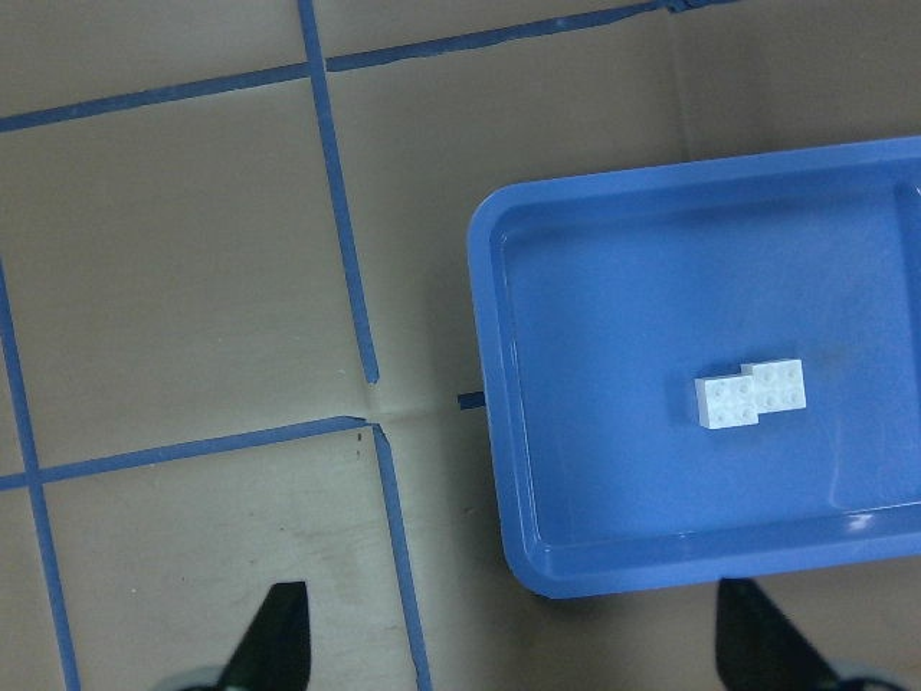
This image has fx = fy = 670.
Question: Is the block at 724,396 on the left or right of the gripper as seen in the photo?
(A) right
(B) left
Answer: (A)

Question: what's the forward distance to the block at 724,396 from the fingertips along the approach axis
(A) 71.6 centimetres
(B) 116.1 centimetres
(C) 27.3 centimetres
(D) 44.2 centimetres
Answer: (C)

